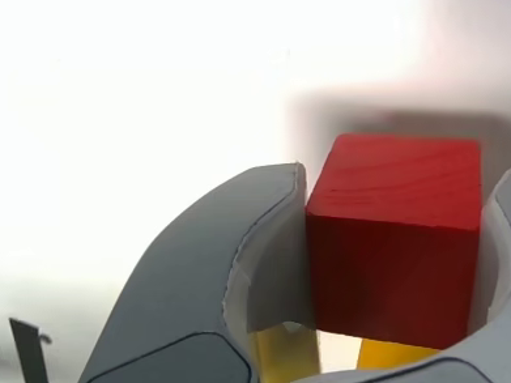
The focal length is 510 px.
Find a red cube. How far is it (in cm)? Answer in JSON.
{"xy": [397, 234], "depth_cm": 11.3}
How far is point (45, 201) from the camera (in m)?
0.246
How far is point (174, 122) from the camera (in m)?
0.201
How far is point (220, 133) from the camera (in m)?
0.199
